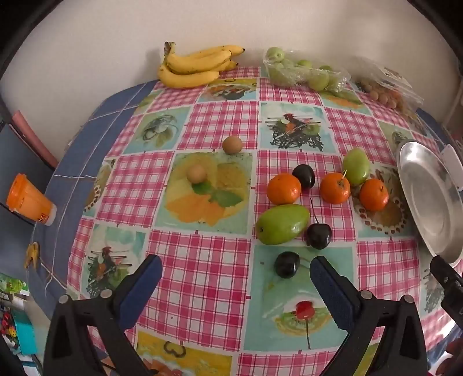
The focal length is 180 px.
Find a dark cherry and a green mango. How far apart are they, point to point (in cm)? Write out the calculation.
Dark cherry: pixel (286, 265), depth ≈ 15.1 cm
Green mango: pixel (282, 228), depth ≈ 15.7 cm
Difference in the image plane ≈ 3.3 cm
Depth difference = 15.7 - 15.1 = 0.6 cm
Total distance = sqrt(difference in the image plane^2 + depth difference^2) = sqrt(3.3^2 + 0.6^2) = 3.4 cm
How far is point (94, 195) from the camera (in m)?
0.245
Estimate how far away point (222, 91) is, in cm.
31.9
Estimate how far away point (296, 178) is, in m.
0.182
